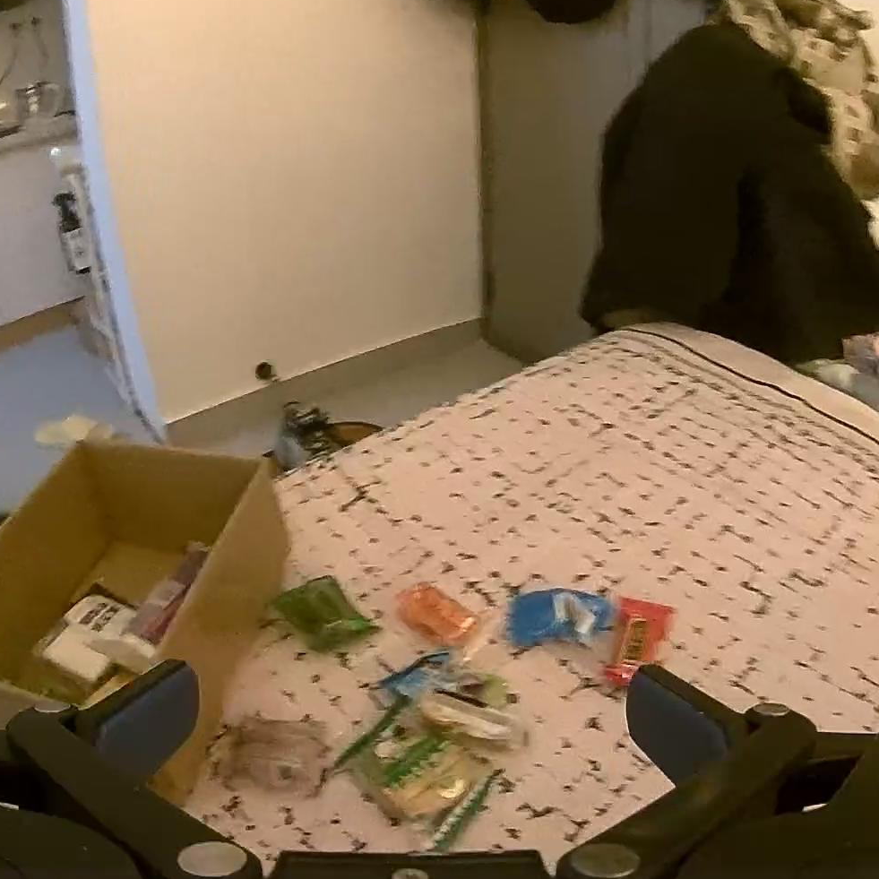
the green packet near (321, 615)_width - 47 millimetres
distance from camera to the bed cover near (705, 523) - 453 millimetres
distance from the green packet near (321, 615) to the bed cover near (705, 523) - 278 millimetres
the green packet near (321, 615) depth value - 386 millimetres
